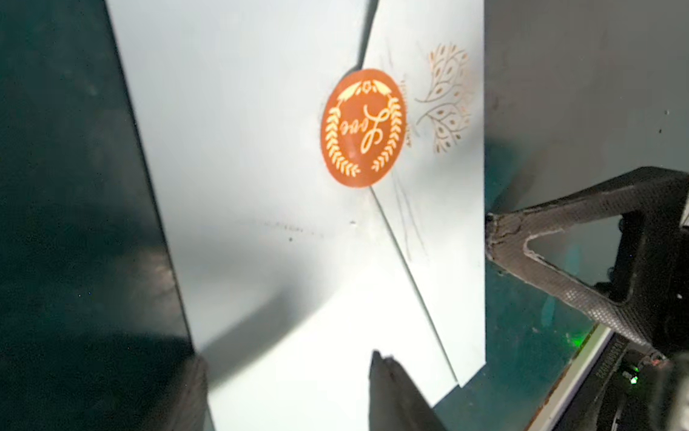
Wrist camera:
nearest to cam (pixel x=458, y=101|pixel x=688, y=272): pixel x=458, y=101
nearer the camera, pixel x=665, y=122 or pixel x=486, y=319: pixel x=486, y=319
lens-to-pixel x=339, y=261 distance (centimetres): 12
